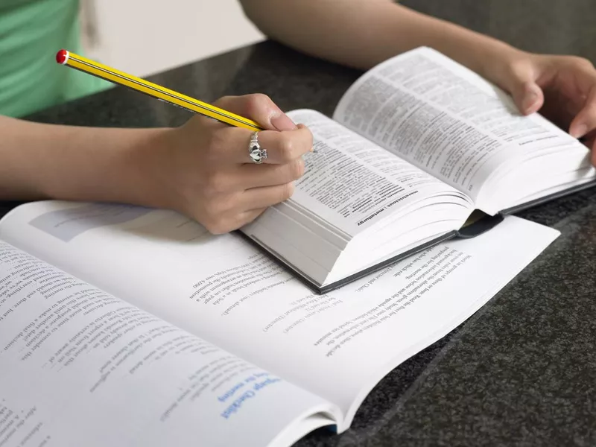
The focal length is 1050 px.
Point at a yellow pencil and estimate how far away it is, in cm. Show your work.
Location: (153, 90)
Edges: (56, 54), (261, 129)
Size in pixels = sqrt((261 - 56)^2 + (129 - 54)^2) = 218 px
Real size ≈ 13.0 cm
Distance = focal length * real size / size in pixels = 1050 * 13.0 / 218 = 62.6 cm
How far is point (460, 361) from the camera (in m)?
0.596
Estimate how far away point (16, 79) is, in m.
0.937
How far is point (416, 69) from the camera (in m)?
0.813
